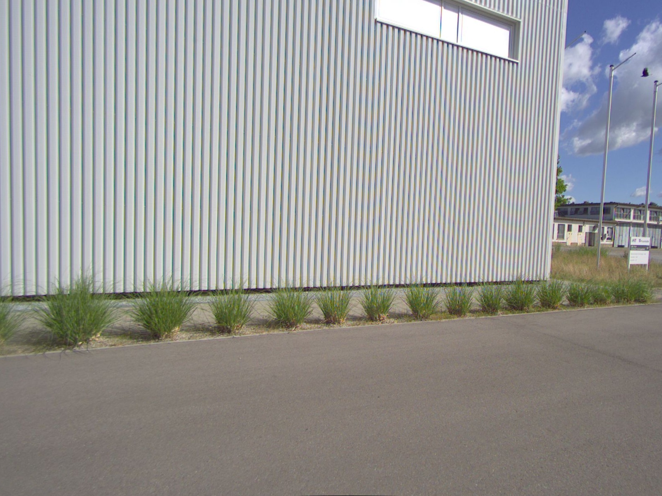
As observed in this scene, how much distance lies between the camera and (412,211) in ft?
30.5

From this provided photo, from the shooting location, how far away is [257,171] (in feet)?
25.6

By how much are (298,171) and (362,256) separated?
2240mm

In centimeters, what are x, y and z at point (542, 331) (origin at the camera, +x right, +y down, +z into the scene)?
(314, 119, 589)

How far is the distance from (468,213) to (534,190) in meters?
2.42

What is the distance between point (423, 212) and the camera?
9446mm

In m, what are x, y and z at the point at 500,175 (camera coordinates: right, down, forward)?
(4.39, -1.81, 10.35)

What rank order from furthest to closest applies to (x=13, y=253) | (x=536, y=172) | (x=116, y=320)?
(x=536, y=172), (x=13, y=253), (x=116, y=320)

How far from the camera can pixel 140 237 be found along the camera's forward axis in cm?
712

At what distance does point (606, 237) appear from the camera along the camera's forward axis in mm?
66819

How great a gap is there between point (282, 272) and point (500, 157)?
6358 millimetres

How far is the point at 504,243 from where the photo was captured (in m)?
10.6

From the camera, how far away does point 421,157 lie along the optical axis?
9337 mm

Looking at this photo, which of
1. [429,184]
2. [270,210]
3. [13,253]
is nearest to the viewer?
[13,253]

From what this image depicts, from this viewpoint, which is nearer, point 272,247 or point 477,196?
point 272,247

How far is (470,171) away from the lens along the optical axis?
992 cm

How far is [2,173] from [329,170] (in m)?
5.29

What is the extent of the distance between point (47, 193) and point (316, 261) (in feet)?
15.1

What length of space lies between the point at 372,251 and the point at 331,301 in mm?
3176

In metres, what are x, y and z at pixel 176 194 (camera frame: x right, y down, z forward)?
(-2.71, -0.91, 7.32)

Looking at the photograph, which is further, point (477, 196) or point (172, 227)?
point (477, 196)

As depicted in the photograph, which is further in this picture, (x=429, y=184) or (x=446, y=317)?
(x=429, y=184)

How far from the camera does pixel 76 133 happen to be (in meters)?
6.66
